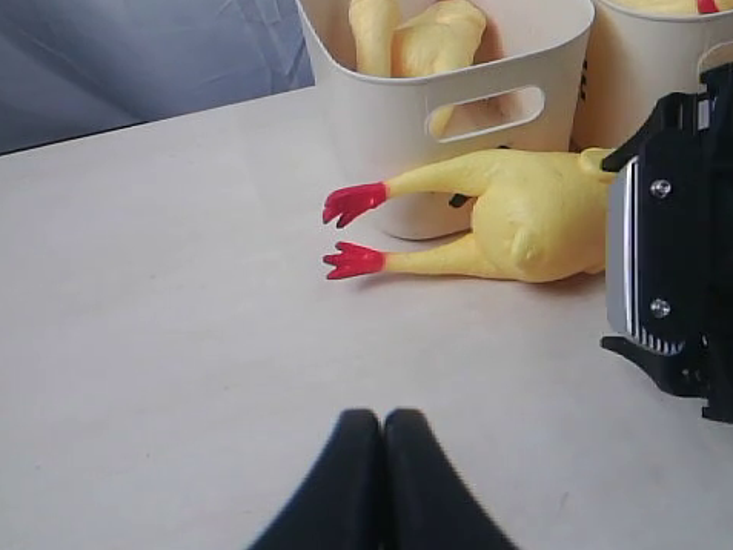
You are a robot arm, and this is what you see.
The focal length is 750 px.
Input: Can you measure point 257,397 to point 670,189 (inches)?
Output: Estimated: 11.1 inches.
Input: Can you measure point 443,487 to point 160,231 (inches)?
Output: Estimated: 21.1 inches.
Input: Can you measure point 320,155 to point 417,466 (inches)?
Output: Estimated: 22.3 inches.
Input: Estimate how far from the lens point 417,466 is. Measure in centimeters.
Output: The camera is 9.6 centimeters from point 417,466.
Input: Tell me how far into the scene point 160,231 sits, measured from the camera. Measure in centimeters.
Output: Point 160,231 sits about 59.7 centimeters away.
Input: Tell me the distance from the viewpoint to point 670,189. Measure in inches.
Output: 11.4 inches or so.
